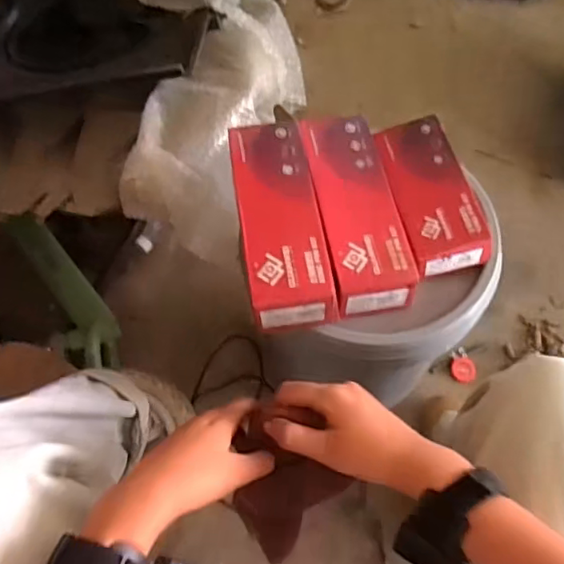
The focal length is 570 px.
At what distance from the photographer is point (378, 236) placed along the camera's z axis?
0.60 metres

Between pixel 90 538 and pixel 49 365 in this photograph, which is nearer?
pixel 90 538

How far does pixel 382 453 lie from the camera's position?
41.3cm

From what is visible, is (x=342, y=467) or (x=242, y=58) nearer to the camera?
(x=342, y=467)

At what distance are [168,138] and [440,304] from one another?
41.5 centimetres

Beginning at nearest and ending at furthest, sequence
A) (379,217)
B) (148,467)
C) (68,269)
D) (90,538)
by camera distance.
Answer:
(90,538)
(148,467)
(379,217)
(68,269)

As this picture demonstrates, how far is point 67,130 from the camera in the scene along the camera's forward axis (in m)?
0.86

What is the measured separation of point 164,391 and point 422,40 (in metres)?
1.02

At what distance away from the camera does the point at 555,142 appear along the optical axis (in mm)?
1188

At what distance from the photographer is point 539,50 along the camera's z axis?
130.3 cm

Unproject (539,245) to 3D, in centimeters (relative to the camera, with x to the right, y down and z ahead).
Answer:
(47.8, -7.0, 105.3)

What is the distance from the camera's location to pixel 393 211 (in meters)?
0.61

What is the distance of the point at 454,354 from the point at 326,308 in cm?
47.4

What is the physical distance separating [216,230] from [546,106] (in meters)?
0.86

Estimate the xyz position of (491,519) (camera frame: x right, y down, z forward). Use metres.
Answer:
(0.134, 0.151, 0.369)

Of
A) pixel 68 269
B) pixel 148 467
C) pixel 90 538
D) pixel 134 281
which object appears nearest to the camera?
pixel 90 538

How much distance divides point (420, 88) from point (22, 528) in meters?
1.18

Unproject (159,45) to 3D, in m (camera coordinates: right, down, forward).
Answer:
(-0.189, -0.368, 0.873)

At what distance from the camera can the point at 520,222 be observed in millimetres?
1061

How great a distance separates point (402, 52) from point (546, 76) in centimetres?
32.9

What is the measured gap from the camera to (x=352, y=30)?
4.524 ft

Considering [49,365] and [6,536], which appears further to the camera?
[49,365]

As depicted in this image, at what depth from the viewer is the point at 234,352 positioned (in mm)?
989
